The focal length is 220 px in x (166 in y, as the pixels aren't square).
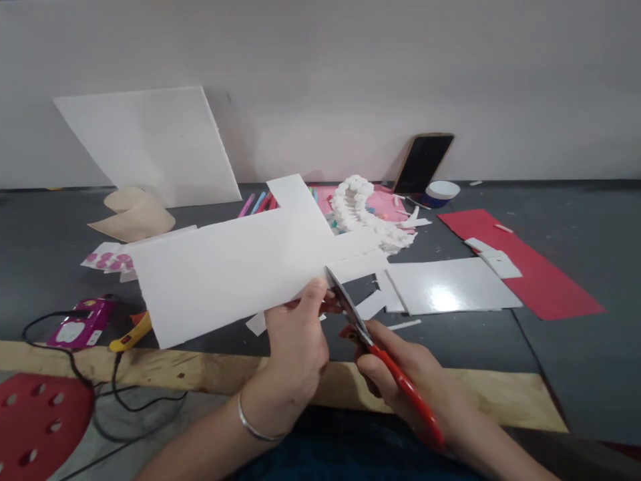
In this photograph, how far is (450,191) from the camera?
53.6 cm

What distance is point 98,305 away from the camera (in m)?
0.313

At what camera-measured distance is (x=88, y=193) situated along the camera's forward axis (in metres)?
0.534

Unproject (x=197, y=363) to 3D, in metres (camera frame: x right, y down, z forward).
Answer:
(-0.190, 0.253, 0.301)

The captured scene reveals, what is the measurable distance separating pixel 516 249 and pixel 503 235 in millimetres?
44

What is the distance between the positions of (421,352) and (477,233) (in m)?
0.401

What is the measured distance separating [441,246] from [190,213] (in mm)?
621

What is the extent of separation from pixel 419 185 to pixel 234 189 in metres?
0.450

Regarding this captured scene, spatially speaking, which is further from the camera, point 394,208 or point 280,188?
point 394,208

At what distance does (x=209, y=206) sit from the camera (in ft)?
1.869

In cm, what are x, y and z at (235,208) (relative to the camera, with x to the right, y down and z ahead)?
(-25.2, -12.6, 60.3)

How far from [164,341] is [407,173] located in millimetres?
604

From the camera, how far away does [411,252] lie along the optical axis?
468 mm

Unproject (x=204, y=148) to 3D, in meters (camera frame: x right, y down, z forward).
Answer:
(-0.244, -0.259, 0.421)

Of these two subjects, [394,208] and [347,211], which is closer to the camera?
[347,211]

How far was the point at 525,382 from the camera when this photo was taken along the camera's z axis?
0.348 m

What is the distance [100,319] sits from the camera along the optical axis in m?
0.305

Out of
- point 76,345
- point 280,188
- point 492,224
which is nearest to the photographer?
point 280,188

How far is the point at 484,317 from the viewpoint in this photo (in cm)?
39.7

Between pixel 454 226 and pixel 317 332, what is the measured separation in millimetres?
461

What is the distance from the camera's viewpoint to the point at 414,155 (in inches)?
20.26

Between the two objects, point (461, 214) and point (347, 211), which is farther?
point (461, 214)

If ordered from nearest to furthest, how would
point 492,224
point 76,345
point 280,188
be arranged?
point 280,188, point 76,345, point 492,224
